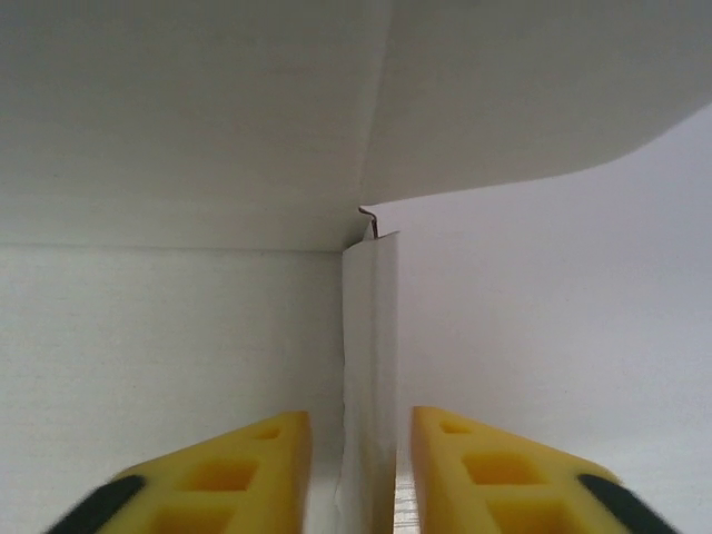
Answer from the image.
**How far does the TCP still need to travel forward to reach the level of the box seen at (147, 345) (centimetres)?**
About 2.3 cm

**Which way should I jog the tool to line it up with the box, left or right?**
Left

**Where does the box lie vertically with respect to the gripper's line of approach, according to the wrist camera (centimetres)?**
0.5 cm up

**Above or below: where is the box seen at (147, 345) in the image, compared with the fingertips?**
Above

